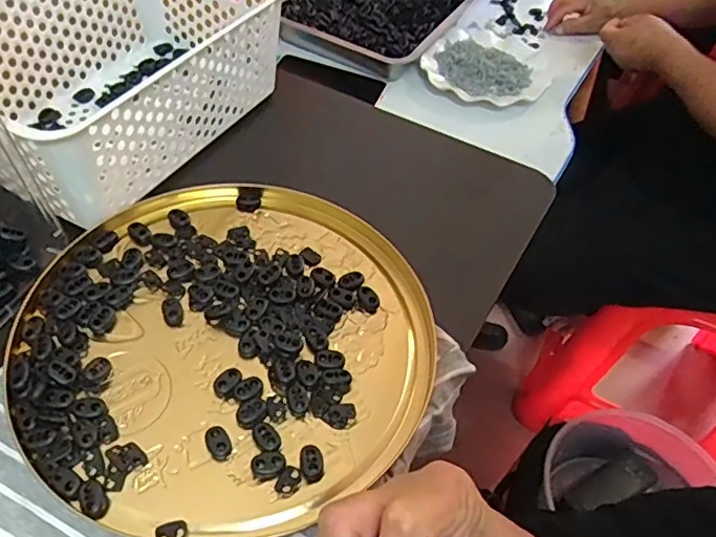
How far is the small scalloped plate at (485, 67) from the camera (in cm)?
84.1
